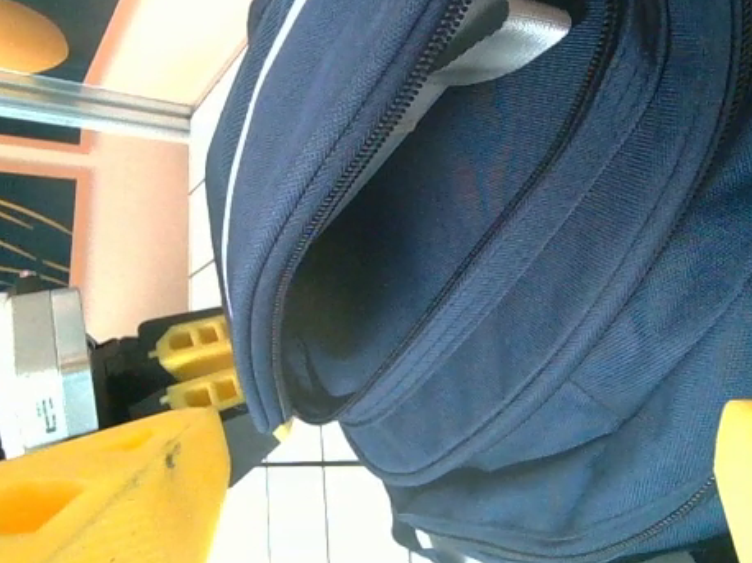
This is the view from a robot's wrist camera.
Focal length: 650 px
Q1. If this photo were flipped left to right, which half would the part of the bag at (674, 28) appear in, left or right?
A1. left

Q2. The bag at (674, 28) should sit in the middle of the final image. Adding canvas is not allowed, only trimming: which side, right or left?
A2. left

